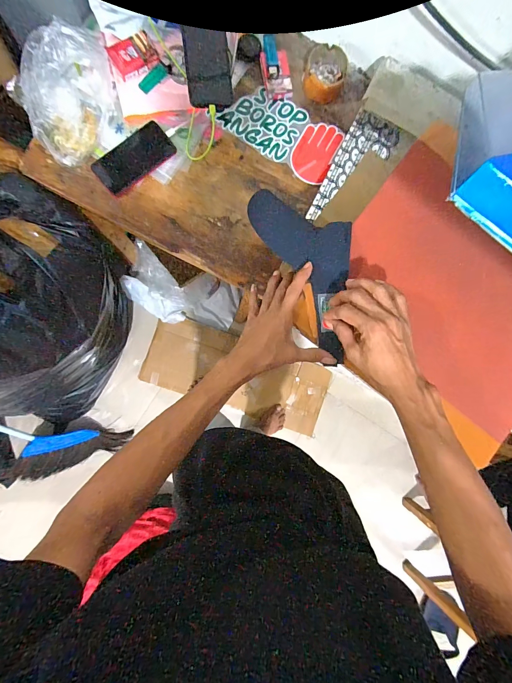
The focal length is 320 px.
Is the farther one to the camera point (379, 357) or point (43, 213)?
point (43, 213)

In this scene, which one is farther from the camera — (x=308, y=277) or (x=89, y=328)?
(x=89, y=328)

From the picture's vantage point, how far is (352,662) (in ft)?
1.03

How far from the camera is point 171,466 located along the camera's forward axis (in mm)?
342

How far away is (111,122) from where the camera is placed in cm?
59.2

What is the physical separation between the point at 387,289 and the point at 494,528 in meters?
0.27

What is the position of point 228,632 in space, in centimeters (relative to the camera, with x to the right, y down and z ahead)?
(-2.9, 30.4, 32.9)

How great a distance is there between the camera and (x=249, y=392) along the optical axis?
4.303 ft

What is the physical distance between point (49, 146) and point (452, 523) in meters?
0.82

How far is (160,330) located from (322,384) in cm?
71.6

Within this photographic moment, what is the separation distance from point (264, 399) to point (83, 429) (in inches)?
29.75

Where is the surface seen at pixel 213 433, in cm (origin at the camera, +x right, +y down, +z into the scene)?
(-7.2, 15.6, 53.4)

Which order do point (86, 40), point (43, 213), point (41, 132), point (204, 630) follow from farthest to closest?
point (43, 213), point (41, 132), point (86, 40), point (204, 630)

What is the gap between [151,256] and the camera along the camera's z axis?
3.610ft

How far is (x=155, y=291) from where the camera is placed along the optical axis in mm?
1202

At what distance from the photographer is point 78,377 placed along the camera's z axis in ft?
3.33

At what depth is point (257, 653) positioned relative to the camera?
12.68 inches

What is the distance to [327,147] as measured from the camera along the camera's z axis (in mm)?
655

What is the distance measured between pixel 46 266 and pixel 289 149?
1.813 feet

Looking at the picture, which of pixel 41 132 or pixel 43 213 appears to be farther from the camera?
pixel 43 213

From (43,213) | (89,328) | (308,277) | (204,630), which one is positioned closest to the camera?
(204,630)

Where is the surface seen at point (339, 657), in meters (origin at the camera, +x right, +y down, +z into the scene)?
(0.085, 0.319, 0.319)

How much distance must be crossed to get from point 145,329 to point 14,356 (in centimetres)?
68.3
